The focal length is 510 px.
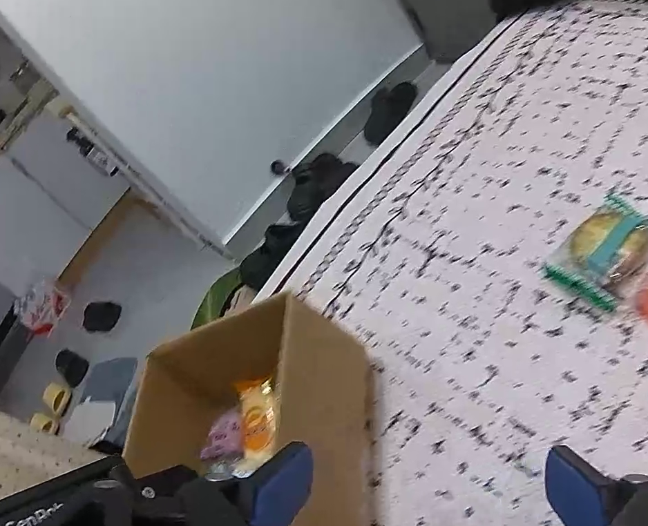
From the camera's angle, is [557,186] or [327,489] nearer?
[327,489]

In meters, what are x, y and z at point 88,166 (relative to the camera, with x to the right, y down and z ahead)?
(-1.180, -0.495, 2.343)

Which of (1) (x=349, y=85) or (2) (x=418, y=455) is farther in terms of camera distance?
(1) (x=349, y=85)

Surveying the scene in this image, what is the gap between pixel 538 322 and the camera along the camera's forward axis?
1.015 feet

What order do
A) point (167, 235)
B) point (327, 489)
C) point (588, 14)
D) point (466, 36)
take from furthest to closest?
point (167, 235) > point (466, 36) > point (588, 14) > point (327, 489)

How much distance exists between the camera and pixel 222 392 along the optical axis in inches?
16.36

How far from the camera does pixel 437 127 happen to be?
0.500 meters

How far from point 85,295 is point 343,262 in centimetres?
207.9

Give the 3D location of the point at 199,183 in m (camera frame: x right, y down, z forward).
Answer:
(-0.353, -0.224, 1.410)

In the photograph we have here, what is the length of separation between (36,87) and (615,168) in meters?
2.805

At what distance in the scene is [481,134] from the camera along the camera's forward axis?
46.4cm

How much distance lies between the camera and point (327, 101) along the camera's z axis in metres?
1.544

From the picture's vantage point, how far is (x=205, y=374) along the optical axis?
15.71 inches

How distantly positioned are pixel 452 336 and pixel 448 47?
4.851ft

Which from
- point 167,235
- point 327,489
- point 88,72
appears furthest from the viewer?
point 167,235

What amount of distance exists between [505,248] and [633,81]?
8.21 inches

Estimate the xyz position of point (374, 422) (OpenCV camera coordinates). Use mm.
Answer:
(33, 110, 342)

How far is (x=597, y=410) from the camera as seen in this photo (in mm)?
247

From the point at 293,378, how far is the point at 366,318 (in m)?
0.138

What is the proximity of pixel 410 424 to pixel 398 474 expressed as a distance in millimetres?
35

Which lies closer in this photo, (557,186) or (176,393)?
(557,186)

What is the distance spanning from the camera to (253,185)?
4.916ft

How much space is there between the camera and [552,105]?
422 mm
